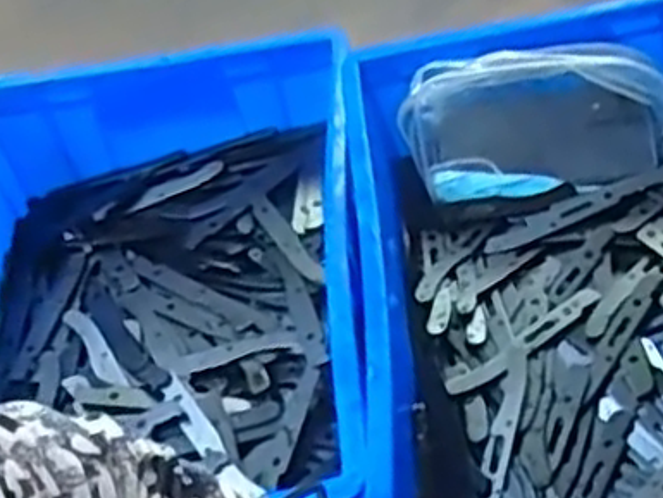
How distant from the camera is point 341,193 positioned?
0.694 m

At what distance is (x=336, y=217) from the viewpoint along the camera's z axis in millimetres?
682

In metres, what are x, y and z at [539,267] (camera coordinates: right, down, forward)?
(0.147, 0.014, 0.715)

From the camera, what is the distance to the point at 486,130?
0.748 metres

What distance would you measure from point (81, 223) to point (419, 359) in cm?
33.0

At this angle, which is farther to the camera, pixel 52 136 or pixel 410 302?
pixel 52 136

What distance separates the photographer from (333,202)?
69.1 cm

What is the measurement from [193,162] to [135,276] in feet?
0.388

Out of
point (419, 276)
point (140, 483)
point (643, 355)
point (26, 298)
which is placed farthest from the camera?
point (26, 298)

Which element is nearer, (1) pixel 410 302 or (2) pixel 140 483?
(2) pixel 140 483

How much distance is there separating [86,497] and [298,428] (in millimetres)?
398

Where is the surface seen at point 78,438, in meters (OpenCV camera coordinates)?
(-0.073, 0.055, 0.315)

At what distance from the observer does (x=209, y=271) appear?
0.784 metres

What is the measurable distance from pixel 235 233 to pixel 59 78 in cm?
17.7

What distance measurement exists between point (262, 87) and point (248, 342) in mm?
223

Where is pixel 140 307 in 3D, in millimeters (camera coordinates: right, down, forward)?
(-137, 42, 773)

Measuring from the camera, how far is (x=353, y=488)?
20.89 inches

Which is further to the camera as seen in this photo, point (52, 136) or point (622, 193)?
point (52, 136)

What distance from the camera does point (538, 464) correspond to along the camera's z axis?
0.615 m

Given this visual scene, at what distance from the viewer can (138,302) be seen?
776 millimetres

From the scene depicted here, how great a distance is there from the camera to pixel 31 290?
2.655 ft

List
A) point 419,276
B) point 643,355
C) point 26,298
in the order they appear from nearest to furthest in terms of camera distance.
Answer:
point 643,355 → point 419,276 → point 26,298

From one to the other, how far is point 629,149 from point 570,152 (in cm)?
4.3
